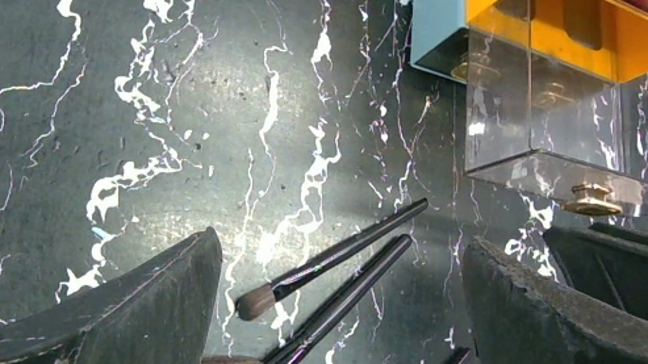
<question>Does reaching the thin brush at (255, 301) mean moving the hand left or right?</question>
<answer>Left.</answer>
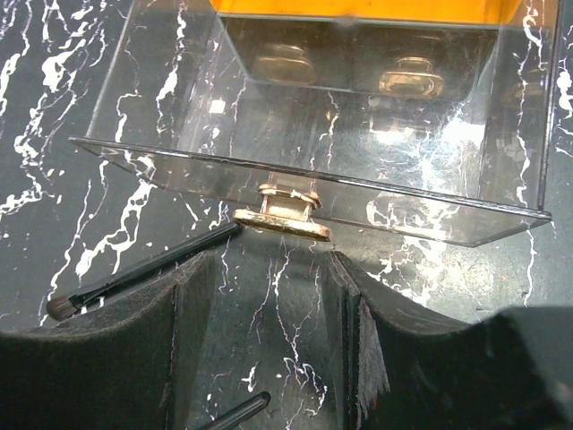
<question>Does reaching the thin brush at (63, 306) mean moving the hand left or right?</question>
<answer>Left.</answer>
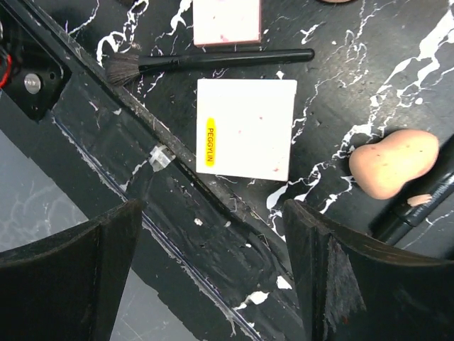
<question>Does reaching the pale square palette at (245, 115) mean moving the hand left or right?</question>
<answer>Right.</answer>
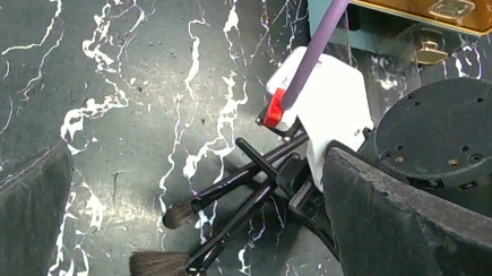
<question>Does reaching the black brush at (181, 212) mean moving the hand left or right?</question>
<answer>Left.</answer>
